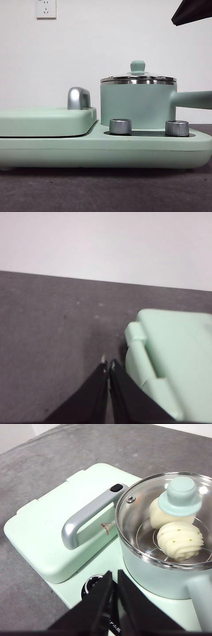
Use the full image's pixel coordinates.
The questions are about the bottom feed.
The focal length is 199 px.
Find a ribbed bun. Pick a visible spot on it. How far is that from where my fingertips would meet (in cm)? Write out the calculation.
Where the fingertips would meet: pixel (115, 577), depth: about 12.3 cm
Ribbed bun: pixel (180, 540), depth: about 24.8 cm
Ahead = object depth - fingertip depth = 24.8 - 12.3 = 12.5 cm
Right of the fingertips: about 8.1 cm
Down from the fingertips: about -1.6 cm
Distance = sqrt(ahead^2 + right^2 + down^2) = sqrt(12.5^2 + 8.1^2 + (-1.6)^2) = 15.0 cm
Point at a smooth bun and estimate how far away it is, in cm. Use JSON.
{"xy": [160, 516], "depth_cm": 28.4}
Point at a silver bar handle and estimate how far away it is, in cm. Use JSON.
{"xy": [86, 515], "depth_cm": 29.0}
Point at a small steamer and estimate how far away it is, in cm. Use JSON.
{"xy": [177, 576], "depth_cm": 21.6}
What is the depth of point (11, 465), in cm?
66.3
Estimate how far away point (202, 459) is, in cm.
55.5
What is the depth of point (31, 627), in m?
0.317
